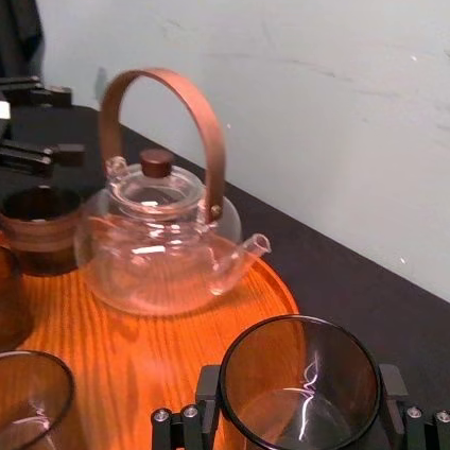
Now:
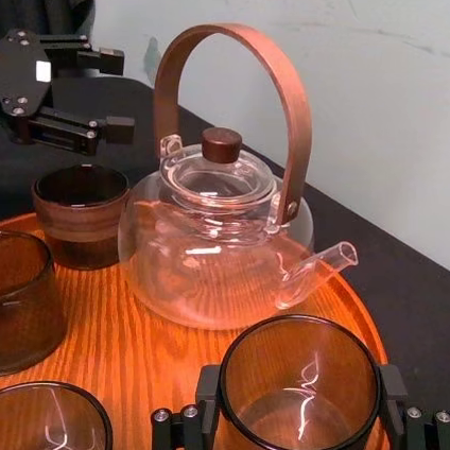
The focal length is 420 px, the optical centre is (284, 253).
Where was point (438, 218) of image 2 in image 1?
[356, 214]
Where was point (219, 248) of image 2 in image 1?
[162, 248]
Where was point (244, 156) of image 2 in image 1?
[177, 171]
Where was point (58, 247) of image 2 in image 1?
[24, 257]
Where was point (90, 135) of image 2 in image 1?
[46, 161]
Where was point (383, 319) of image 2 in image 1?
[308, 301]
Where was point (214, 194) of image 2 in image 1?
[154, 203]
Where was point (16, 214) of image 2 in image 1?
out of view
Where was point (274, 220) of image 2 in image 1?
[202, 221]
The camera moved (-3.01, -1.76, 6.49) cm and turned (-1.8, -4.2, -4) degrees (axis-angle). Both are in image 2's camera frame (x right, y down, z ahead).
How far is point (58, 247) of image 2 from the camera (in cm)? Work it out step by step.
In image 1: (24, 257)
Lens distortion: small
Without the rotation = (24, 257) rotated by (1.8, 4.2, 4) degrees = (65, 228)
Shift in y = 228 - 247 = -19 px
Pixels from centre = 228 - 253 = -25 px
Depth = (focal length * move down - pixels from centre * move ahead) / shift = (420 * (-1.76) - (-25) * 6.49) / (-19) = (-739.2 - (-162.25)) / (-19) = -576.95 / (-19) = 30.4 cm
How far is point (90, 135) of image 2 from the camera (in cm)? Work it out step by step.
In image 1: (46, 161)
Lens distortion: small
Without the rotation = (46, 161) rotated by (1.8, 4.2, 4) degrees = (91, 136)
Shift in x = 91 - 90 = 1 px, too small to triangulate
Depth by eye: about 26.9 cm
